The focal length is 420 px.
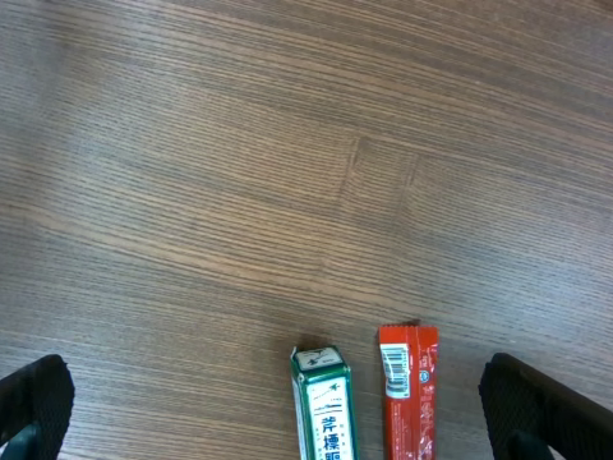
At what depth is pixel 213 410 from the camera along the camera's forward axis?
243 millimetres

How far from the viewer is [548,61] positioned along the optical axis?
0.26 meters

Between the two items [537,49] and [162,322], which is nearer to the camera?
[162,322]

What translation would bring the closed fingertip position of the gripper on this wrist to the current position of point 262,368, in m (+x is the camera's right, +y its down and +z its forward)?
(-0.019, 0.048, 0.150)

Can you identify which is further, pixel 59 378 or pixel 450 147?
pixel 450 147

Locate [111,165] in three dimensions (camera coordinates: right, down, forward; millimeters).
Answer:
(-106, -35, 218)

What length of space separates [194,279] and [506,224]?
0.625 feet

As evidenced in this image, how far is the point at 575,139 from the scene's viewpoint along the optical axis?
263 mm

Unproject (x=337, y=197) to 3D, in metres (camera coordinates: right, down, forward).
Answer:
(0.018, -0.019, 0.242)

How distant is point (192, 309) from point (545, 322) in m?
0.22

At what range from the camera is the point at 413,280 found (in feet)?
0.84

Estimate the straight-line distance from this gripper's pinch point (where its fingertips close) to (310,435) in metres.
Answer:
0.15

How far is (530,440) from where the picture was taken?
0.274 feet

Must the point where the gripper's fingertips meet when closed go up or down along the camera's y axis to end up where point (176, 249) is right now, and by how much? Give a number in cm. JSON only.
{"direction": "up", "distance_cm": 2.3}

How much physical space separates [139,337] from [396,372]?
0.15 m

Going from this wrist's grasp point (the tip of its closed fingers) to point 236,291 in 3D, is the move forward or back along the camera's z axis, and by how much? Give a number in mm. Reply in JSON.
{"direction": "forward", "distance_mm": 143}

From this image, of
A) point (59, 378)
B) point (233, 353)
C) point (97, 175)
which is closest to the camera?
point (59, 378)

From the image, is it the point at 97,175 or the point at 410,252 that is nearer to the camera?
the point at 97,175

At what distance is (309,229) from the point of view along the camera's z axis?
24.1 cm

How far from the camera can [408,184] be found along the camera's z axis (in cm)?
24.8

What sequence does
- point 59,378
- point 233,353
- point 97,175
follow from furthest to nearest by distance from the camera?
point 233,353
point 97,175
point 59,378

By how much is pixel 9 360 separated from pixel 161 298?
92 mm

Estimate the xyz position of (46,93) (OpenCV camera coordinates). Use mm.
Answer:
(-137, -72, 209)

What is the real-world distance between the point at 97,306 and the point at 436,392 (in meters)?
0.21

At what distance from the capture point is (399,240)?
0.25 m

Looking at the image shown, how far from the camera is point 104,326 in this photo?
22.7 cm

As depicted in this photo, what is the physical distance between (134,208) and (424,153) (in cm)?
16.9
